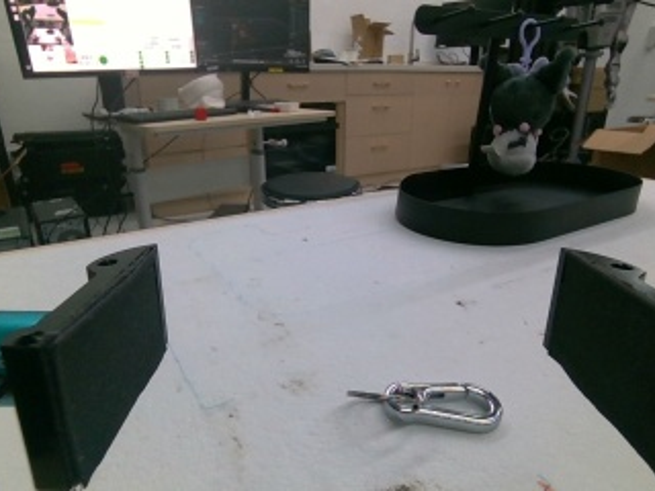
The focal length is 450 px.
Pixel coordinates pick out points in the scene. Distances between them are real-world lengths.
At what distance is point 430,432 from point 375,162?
296.0 centimetres

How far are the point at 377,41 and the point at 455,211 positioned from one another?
2831 mm

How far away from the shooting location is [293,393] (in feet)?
0.660

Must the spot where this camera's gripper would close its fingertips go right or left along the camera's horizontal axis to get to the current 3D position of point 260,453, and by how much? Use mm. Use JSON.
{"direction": "left", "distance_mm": 31}

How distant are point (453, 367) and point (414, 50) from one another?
3.286 metres

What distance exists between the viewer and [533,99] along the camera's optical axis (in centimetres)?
46.9

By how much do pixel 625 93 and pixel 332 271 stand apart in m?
4.396

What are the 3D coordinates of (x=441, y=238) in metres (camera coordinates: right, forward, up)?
(0.098, 0.390, 0.006)

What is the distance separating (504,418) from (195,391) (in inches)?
5.34

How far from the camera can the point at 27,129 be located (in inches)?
96.62

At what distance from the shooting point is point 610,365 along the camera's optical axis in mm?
80

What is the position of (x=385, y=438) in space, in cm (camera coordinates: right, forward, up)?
(2.3, 17.7, -7.7)

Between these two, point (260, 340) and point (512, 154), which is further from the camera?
point (512, 154)

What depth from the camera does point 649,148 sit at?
6.662ft

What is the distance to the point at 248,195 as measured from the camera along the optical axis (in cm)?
253.1

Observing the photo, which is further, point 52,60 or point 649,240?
point 52,60

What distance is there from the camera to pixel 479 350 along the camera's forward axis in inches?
9.26

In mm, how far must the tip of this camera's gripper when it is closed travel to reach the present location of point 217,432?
107

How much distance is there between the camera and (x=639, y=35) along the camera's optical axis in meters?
3.606

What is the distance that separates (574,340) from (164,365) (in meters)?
0.188

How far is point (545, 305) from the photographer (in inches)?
11.11

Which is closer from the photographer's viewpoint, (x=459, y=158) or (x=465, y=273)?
(x=465, y=273)

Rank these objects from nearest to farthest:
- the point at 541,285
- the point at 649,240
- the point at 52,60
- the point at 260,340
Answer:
the point at 260,340 → the point at 541,285 → the point at 649,240 → the point at 52,60

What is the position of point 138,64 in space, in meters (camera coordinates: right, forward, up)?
(-0.675, 1.549, 0.645)

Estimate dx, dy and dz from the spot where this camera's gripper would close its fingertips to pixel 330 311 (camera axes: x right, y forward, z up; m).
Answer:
(-0.004, 0.158, -0.033)

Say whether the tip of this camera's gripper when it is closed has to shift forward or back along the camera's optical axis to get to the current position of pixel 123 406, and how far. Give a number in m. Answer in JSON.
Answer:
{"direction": "back", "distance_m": 0.039}

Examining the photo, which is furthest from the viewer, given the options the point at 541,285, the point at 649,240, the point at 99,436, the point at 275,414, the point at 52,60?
the point at 52,60
